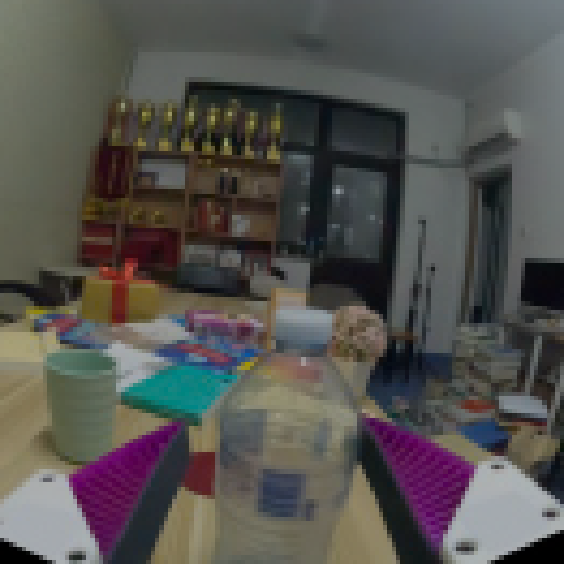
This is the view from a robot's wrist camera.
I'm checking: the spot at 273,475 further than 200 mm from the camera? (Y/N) N
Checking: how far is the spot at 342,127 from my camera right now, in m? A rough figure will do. 3.72 m
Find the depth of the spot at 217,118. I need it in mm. 3324 mm
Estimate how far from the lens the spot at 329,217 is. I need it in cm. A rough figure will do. 378 cm
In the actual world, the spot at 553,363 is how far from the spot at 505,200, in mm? 1827 mm
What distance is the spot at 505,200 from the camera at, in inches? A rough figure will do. 130 in
